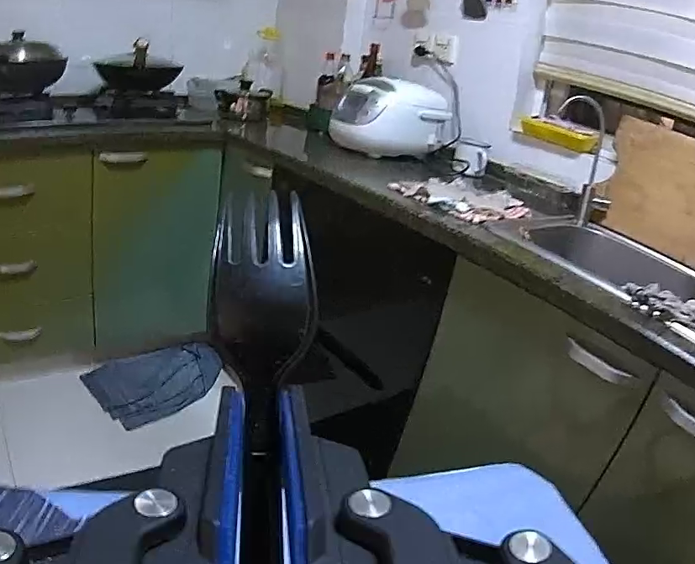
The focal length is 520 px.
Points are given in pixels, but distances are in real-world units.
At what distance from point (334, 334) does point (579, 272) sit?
0.59m

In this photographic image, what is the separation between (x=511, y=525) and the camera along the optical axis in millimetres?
386

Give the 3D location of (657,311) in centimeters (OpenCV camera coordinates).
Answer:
(45.5, 4.3, 65.4)

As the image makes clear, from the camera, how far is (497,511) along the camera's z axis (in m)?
0.40

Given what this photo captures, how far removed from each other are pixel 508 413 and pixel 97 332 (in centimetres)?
124.7

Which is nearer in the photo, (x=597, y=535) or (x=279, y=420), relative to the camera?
(x=279, y=420)

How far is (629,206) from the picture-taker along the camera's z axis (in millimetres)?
1068

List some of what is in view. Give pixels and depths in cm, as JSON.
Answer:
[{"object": "sink", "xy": [616, 248], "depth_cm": 97.9}, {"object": "blue cloth", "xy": [155, 382], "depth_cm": 154.8}, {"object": "black plastic fork", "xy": [261, 279], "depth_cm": 13.2}]

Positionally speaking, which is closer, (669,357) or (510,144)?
(669,357)

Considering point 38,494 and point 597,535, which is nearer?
point 38,494

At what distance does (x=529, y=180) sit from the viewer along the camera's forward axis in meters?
1.29

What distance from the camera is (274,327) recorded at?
5.05 inches

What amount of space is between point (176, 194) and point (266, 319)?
1.42 meters

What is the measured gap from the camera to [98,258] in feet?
4.52

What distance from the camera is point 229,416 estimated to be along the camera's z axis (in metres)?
0.11

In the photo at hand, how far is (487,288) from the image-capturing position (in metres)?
0.83

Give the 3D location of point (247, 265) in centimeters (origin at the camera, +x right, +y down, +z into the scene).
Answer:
(-2.6, -0.4, 13.4)

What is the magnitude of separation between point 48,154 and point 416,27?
118.8 centimetres
